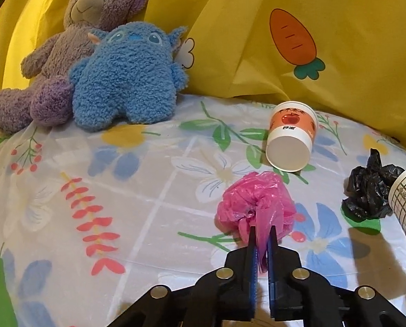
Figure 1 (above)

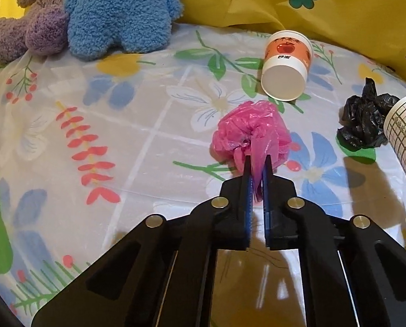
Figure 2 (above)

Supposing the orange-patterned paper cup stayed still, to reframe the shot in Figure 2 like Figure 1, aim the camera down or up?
up

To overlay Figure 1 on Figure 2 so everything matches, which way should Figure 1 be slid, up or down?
up

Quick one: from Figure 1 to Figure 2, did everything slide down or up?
up

